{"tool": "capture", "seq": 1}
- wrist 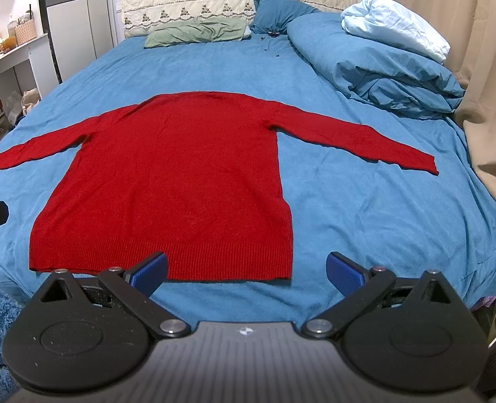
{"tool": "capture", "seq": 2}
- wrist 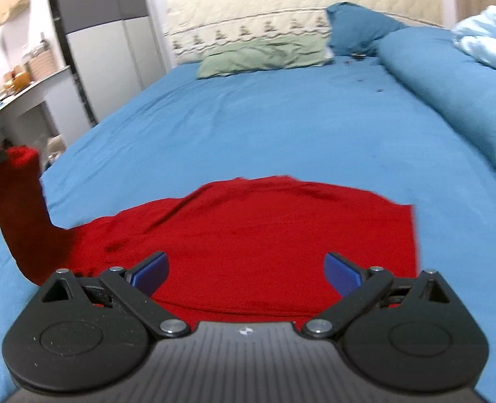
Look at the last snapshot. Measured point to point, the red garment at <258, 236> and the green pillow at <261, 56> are 101 centimetres apart.
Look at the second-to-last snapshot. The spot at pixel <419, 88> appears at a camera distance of 66 centimetres.
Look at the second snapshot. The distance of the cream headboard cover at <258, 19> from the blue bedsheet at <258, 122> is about 114 centimetres.
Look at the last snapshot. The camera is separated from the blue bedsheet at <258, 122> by 59 centimetres.
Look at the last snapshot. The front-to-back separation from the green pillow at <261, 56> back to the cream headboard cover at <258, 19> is 23 centimetres.
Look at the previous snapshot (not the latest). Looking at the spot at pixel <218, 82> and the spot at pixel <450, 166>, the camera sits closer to the spot at pixel <450, 166>.
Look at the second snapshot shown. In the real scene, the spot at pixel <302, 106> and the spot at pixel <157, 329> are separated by 68 centimetres, point to point.
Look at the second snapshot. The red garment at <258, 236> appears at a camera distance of 32 centimetres.
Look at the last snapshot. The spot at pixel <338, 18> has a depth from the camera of 107 centimetres.
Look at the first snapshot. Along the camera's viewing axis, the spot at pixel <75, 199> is 36 centimetres out.
